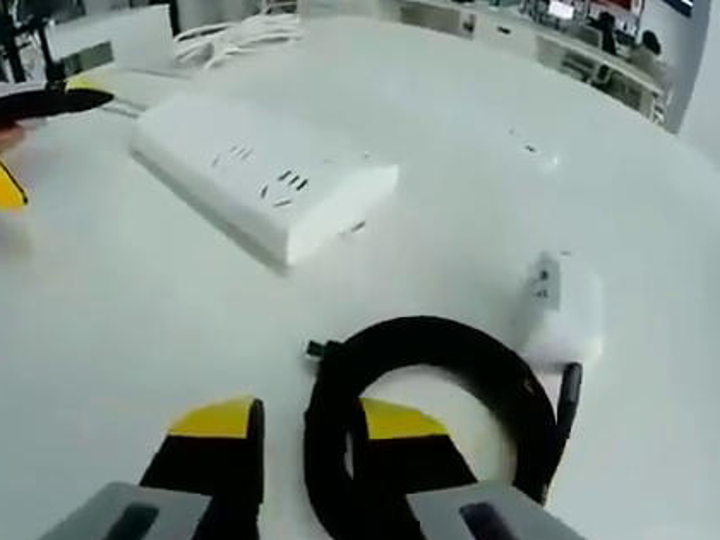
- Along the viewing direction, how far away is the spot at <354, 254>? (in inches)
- about 7.8 in
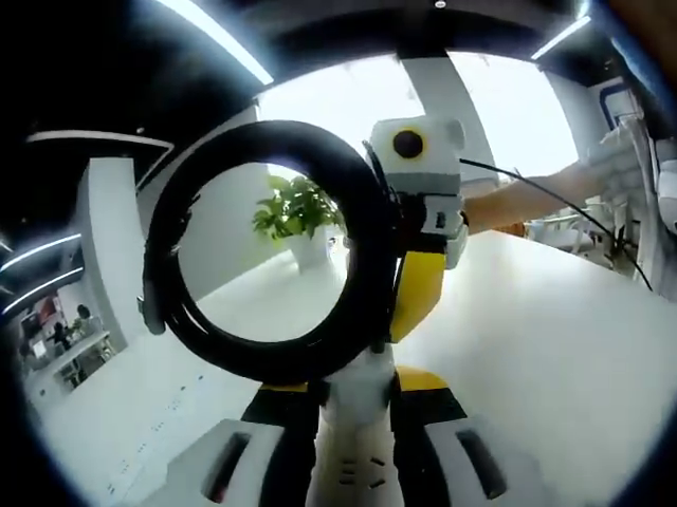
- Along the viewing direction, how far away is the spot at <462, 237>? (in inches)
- about 5.5 in
